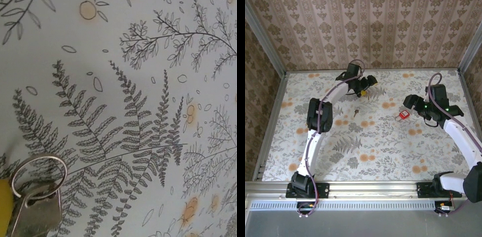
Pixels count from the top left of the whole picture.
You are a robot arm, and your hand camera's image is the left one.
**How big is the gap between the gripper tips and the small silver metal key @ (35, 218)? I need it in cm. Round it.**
approx 4 cm

